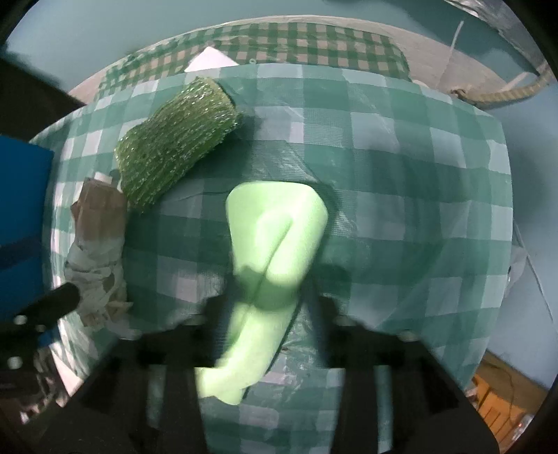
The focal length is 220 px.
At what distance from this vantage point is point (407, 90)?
0.123m

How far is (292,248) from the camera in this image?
0.118 meters

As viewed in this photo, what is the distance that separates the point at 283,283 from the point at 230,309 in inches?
1.39

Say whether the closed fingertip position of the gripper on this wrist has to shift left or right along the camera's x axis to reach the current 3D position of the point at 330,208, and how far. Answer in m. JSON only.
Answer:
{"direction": "right", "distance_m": 0.036}

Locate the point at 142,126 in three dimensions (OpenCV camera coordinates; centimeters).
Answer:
(-10.6, -8.2, 14.1)

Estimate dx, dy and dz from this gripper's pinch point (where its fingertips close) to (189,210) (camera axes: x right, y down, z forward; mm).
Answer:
(-58, -47, 14)

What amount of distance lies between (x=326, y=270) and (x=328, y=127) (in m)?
0.095

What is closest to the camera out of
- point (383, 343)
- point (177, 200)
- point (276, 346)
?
point (383, 343)

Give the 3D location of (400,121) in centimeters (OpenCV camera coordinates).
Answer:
(9.7, -7.8, 12.5)

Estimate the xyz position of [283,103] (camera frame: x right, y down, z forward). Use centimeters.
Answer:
(0.9, -8.8, 13.8)

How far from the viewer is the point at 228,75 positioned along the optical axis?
0.470 ft

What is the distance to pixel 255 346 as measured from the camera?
11.8 centimetres

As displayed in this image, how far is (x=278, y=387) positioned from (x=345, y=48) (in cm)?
75.4

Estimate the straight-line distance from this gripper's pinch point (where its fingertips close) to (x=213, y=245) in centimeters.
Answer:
4.7

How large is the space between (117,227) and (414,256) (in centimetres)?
21.3

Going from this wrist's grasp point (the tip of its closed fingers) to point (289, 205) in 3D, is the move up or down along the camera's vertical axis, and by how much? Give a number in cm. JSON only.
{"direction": "up", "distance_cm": 4.8}

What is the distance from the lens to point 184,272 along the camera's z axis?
14.2 centimetres

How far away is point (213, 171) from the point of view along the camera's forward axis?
0.466 feet

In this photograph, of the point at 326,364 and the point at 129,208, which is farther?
the point at 129,208

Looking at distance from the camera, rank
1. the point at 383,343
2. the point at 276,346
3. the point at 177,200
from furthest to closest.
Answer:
the point at 177,200 → the point at 276,346 → the point at 383,343

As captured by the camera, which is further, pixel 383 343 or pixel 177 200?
pixel 177 200

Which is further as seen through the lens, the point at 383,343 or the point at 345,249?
the point at 345,249

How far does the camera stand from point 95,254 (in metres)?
0.108

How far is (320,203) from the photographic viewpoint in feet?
0.401

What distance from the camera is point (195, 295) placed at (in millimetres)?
141

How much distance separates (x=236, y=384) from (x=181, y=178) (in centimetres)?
15.3

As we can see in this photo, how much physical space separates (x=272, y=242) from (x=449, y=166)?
0.484 feet
